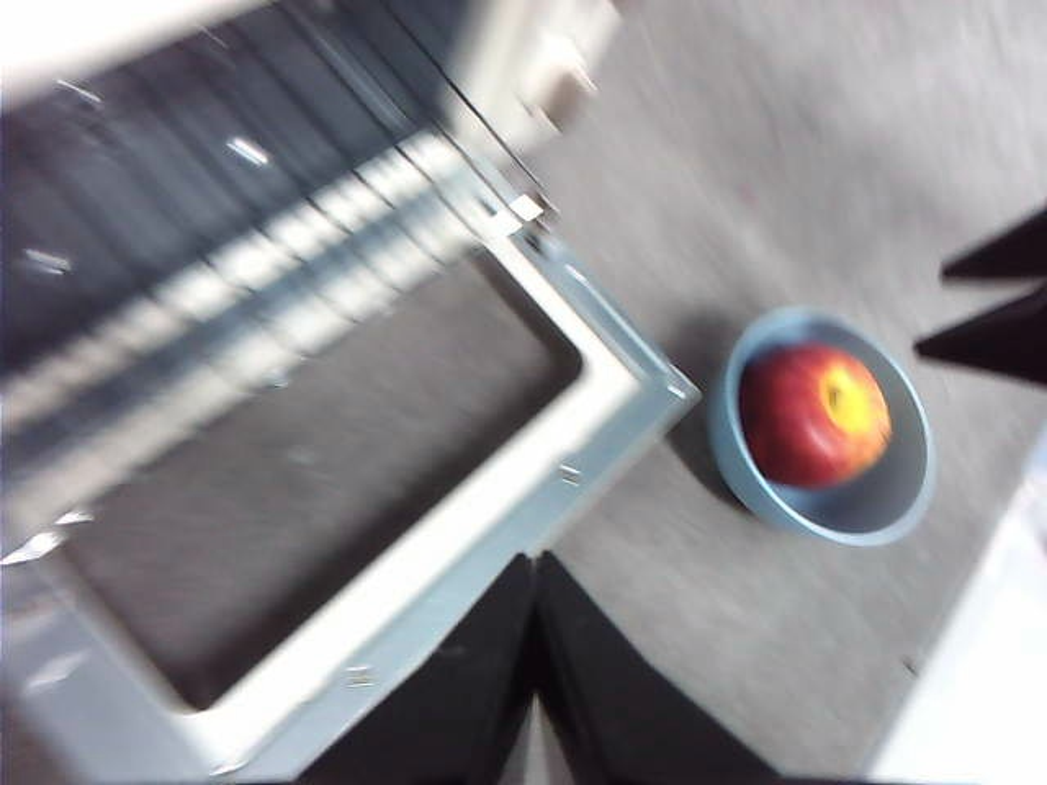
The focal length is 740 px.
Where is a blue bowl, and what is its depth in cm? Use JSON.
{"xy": [874, 507], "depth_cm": 38.6}
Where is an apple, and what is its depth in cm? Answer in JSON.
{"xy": [815, 417], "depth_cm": 36.8}
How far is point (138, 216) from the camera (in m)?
0.324
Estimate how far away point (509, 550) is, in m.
0.313
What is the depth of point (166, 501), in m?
0.317
